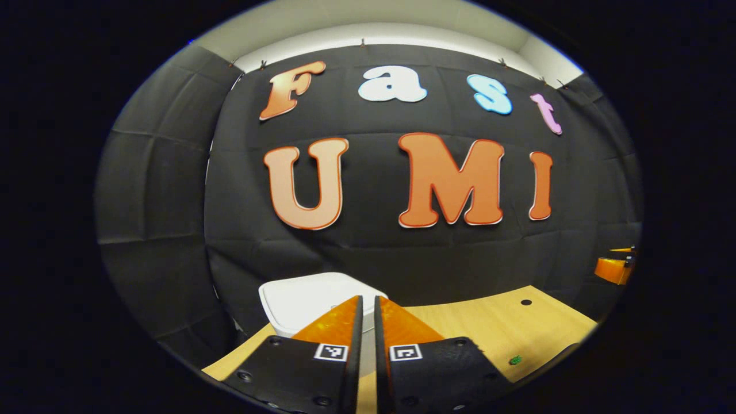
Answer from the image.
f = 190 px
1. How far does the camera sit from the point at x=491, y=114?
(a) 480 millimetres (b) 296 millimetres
a
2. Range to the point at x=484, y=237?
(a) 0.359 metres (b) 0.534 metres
b
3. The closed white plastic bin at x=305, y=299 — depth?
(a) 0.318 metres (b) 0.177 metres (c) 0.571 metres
a
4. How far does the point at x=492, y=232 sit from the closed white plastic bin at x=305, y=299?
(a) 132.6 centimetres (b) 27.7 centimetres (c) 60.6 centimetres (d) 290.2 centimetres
c
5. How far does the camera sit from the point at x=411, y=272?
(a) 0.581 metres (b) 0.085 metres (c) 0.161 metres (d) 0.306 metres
a
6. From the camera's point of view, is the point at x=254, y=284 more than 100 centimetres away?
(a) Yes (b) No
b
